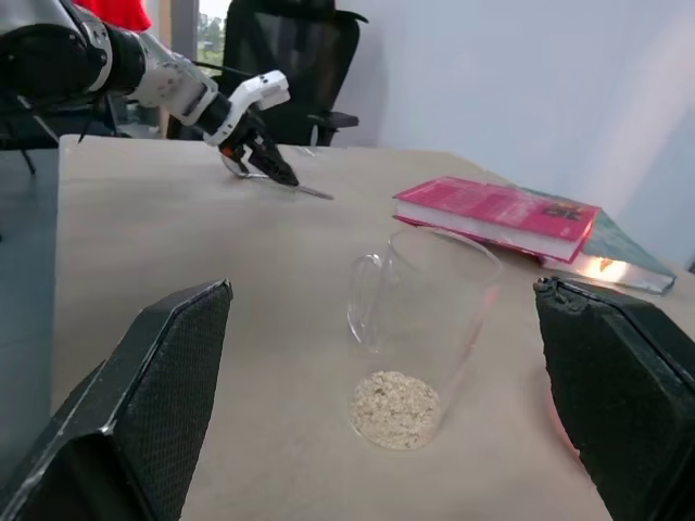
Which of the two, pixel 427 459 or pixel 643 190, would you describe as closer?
pixel 427 459

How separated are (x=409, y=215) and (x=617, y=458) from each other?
1.698 ft

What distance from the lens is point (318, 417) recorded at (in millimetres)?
270

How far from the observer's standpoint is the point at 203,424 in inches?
3.10

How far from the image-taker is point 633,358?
6.5 centimetres

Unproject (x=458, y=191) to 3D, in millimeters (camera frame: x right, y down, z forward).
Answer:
(167, -102, 625)

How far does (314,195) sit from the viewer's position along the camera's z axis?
60.2 cm

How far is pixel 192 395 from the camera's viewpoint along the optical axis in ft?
0.244

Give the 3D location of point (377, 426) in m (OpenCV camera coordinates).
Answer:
(0.020, 0.104, 0.269)

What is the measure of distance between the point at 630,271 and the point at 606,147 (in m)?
0.471

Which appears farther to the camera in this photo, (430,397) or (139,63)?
(139,63)

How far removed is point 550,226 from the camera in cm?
50.0

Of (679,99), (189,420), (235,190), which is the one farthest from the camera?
(679,99)

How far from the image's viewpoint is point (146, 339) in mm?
68

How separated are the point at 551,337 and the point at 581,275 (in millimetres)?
505

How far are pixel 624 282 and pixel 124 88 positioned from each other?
608mm

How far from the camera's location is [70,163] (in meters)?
0.543
